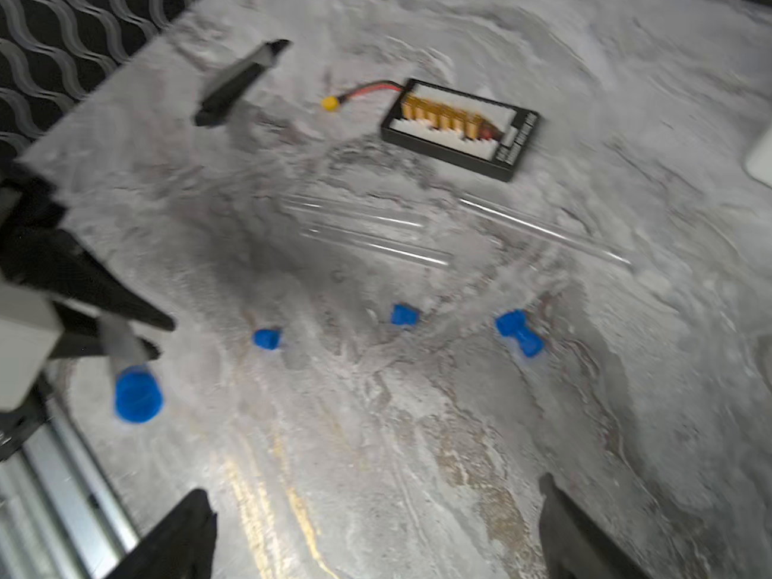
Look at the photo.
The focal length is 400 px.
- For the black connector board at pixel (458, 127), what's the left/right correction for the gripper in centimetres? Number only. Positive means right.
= 7.0
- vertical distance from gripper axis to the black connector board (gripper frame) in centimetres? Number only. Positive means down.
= -4.6
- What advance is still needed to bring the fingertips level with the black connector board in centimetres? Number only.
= 35.0
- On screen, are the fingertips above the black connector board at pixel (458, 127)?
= no
